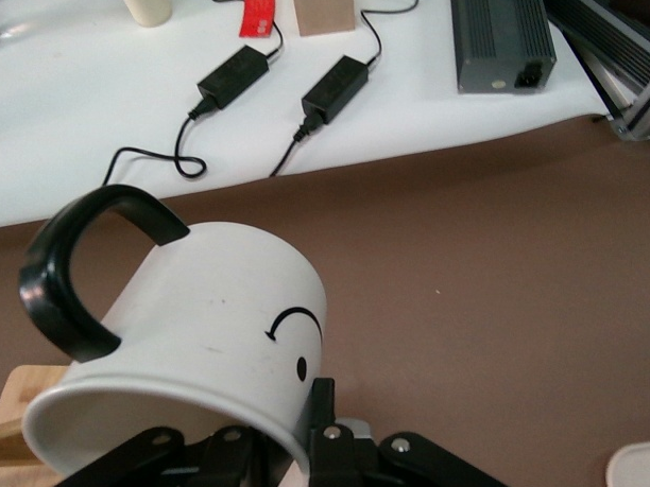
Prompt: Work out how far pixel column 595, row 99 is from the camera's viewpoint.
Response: 564 millimeters, roughly.

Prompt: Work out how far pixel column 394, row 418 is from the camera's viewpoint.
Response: 398 millimeters, roughly.

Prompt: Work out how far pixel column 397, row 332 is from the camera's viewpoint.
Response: 437 millimeters, roughly.

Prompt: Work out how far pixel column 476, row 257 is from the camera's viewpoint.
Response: 468 millimeters, roughly.

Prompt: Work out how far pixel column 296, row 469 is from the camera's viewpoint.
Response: 125 millimeters, roughly.

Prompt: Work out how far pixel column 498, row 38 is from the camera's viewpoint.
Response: 561 millimeters, roughly.

